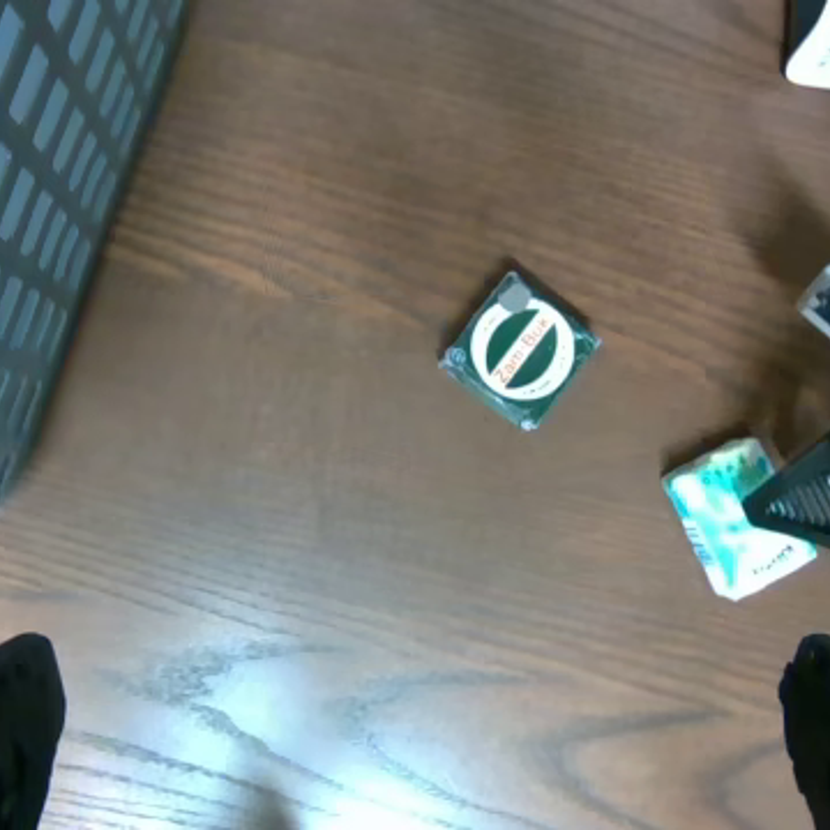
<question>sideways offset the dark green cardboard ointment box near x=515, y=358 vs gripper
Use a full sentence.</question>
<answer>The lateral shift required before the jaws line up with the dark green cardboard ointment box is 5.4 centimeters to the right.</answer>
<question>Is the gripper going to be short of the dark green cardboard ointment box even after moving 10 centimeters in the direction it points? True or false?</question>
<answer>true</answer>
<question>Camera distance of the pale mint soft plastic packet? Use a full sentence.</question>
<answer>From the viewpoint of this photo, the pale mint soft plastic packet is 40.1 centimeters away.</answer>
